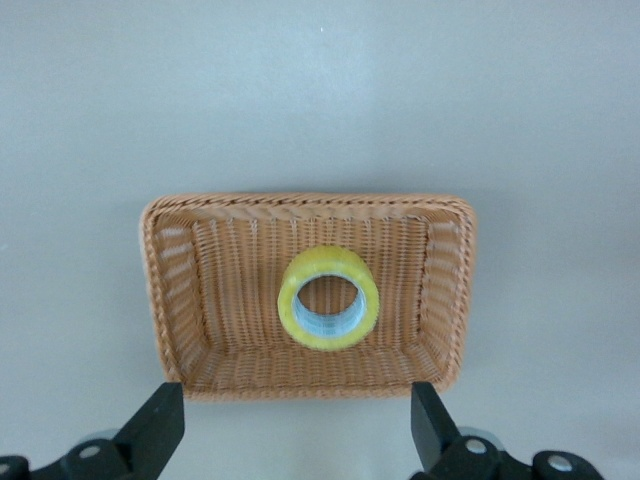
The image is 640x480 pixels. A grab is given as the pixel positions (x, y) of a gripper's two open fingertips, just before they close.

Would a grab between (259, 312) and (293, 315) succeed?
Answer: No

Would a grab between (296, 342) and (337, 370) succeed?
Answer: No

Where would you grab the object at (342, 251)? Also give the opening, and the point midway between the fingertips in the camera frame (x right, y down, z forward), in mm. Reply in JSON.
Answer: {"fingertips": [[330, 305], [371, 334]], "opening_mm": 66, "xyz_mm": [34, 93, 472]}

